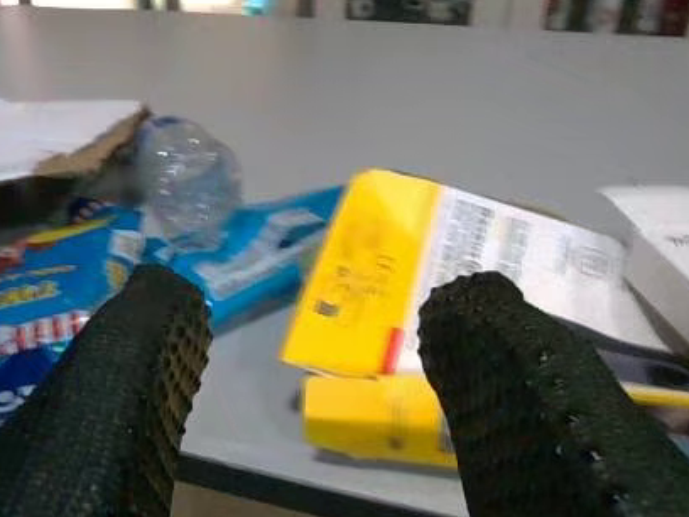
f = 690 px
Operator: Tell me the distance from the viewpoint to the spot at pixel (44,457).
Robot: 5.8 centimetres
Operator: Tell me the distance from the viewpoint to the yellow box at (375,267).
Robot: 26.5 centimetres
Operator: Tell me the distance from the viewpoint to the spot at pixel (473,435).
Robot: 8.9 centimetres
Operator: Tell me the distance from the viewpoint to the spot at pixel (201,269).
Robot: 30.3 centimetres
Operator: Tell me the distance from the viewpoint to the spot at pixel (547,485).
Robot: 7.0 centimetres
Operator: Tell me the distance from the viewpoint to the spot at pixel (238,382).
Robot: 26.6 centimetres
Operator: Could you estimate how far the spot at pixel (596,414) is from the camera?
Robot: 7.0 centimetres
